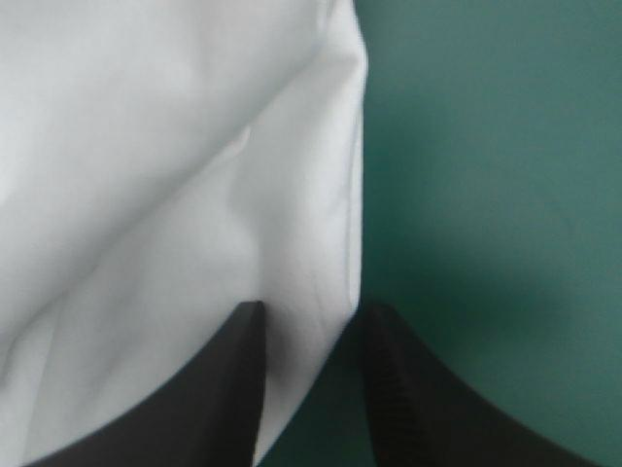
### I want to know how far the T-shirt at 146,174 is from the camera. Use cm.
11.0 centimetres

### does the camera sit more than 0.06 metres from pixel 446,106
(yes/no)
yes

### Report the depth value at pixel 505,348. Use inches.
4.5 inches

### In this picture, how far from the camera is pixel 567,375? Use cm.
11.5 centimetres

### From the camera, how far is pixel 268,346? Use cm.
11.4 centimetres

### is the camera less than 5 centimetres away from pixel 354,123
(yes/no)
no

